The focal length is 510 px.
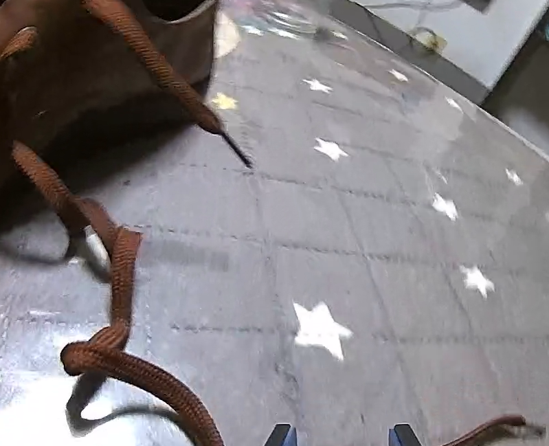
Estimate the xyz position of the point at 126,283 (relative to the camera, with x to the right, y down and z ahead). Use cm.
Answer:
(-5.3, 2.0, 17.5)

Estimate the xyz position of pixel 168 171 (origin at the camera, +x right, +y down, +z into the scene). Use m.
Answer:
(-0.053, -0.027, 0.255)

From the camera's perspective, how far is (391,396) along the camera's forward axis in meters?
0.19

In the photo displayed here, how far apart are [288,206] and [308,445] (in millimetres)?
134

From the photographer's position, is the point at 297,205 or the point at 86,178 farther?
the point at 297,205

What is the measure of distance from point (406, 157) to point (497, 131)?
0.22 m

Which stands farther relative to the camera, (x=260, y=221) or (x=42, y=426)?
(x=260, y=221)

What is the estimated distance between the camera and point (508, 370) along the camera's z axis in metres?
0.23

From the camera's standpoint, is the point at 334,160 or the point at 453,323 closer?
the point at 453,323

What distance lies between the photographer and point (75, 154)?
0.23 meters

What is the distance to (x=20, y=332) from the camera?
6.27 inches

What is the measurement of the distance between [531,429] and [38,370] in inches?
8.43

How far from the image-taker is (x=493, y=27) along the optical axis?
2.06m

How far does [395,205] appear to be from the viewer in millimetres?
312

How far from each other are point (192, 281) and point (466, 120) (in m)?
0.40

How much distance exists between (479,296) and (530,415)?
0.08 meters

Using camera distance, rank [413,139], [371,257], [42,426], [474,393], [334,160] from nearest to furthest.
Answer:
[42,426], [474,393], [371,257], [334,160], [413,139]

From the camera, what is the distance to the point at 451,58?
224.1cm

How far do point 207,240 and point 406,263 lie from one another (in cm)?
10.9

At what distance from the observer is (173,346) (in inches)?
7.00

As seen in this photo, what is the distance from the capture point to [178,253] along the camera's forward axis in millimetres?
215

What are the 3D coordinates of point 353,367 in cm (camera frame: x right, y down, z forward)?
(3.2, 5.8, 20.0)

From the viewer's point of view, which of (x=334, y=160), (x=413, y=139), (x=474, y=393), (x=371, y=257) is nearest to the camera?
(x=474, y=393)
